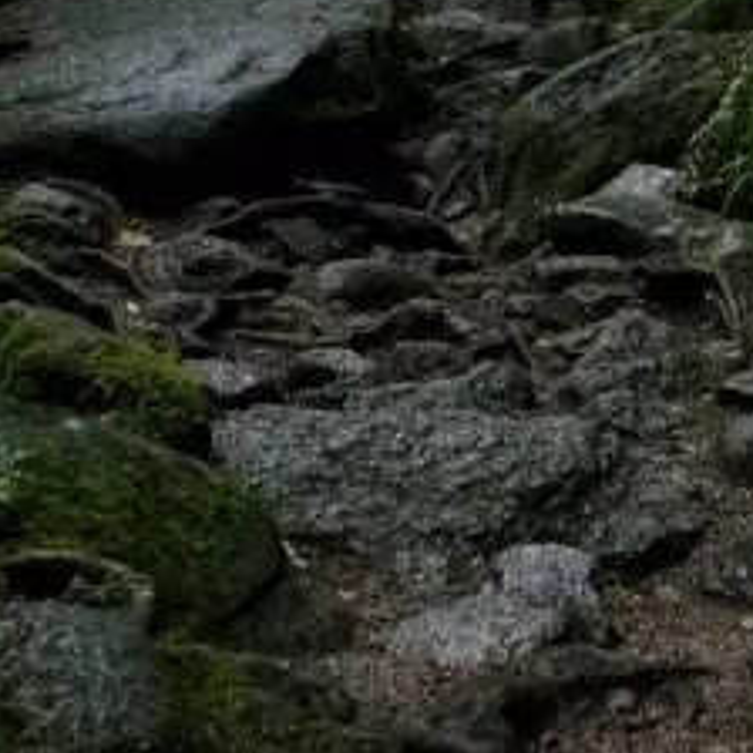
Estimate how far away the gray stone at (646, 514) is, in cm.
496.9
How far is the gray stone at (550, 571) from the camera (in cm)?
466.8
